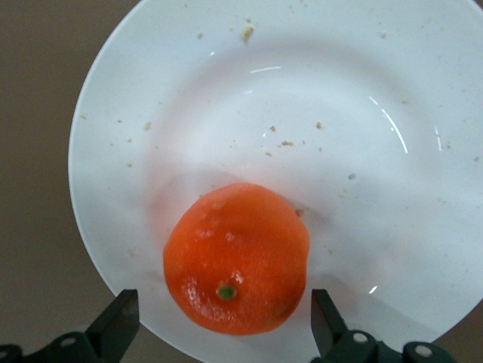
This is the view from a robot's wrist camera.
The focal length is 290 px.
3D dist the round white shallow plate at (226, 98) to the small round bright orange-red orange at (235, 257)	8.1cm
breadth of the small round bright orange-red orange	6.9cm
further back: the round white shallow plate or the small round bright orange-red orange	the round white shallow plate
